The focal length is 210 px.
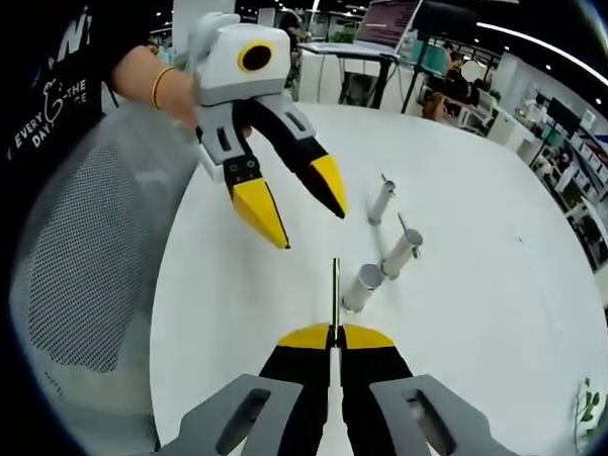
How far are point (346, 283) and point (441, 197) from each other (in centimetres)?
23.8

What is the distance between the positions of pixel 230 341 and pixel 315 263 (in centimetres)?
11.8

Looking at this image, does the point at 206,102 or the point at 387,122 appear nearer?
the point at 206,102

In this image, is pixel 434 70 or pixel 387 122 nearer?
pixel 387 122

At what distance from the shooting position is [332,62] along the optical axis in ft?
4.783

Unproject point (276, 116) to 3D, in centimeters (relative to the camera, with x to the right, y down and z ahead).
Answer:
(-2.4, -9.1, 15.9)

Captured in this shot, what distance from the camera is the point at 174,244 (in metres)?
0.230

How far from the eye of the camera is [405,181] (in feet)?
1.063

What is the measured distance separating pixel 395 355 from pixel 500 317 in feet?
0.834

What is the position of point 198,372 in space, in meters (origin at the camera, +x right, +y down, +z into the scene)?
(-0.100, 0.130, 0.146)

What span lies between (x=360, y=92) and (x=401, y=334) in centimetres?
244.8

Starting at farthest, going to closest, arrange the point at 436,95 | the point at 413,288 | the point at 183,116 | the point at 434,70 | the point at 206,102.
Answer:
the point at 436,95 > the point at 434,70 > the point at 413,288 > the point at 183,116 > the point at 206,102

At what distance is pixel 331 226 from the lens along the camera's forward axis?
0.839 feet

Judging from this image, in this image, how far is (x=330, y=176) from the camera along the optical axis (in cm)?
15.1

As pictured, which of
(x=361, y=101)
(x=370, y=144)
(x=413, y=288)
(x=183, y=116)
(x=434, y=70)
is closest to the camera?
(x=183, y=116)

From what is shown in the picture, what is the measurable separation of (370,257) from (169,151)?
344 millimetres

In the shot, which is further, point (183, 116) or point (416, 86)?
point (416, 86)

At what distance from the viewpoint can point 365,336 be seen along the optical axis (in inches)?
3.51

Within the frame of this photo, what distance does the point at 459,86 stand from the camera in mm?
1428

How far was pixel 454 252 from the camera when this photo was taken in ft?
0.782

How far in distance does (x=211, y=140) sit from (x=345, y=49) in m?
0.561

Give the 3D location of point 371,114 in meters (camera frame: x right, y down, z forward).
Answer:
(0.177, -0.309, 0.503)

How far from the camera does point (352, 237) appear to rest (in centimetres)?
24.8
